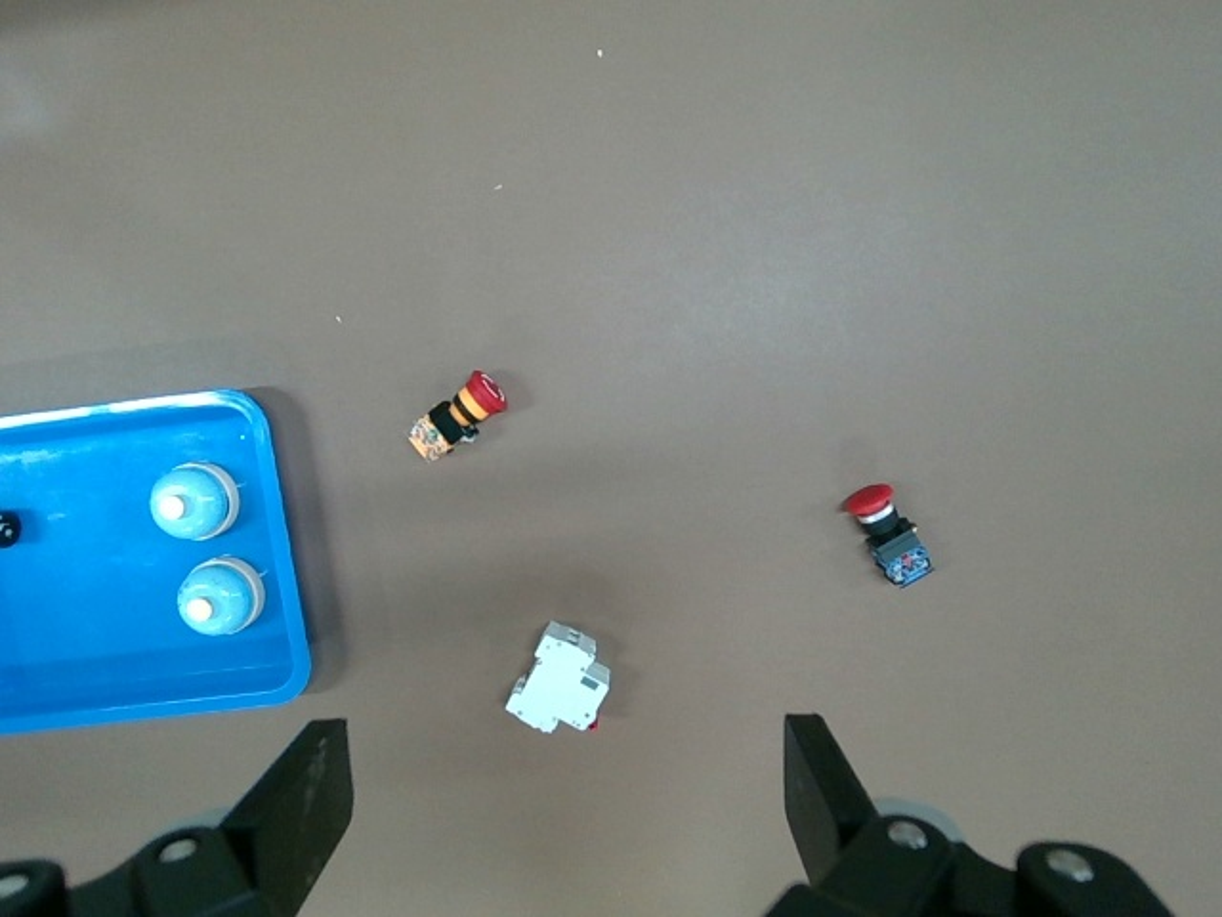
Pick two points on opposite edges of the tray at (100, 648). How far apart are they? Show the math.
Physical span ≈ 26.4 cm
Edges: (124, 402), (157, 716)
Span in pixels = √((157 − 124)² + (716 − 402)²) = 316 px
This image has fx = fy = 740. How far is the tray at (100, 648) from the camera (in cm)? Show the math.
Distance from the camera = focal length × physical span / span in pixels = 740 × 26.4 / 316 = 61.8 cm
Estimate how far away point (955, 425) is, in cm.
59.0
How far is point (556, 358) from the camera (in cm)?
59.6
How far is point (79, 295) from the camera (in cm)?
60.5
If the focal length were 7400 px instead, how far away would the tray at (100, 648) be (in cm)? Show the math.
Distance from the camera = focal length × physical span / span in pixels = 7400 × 26.4 / 316 = 618.2 cm
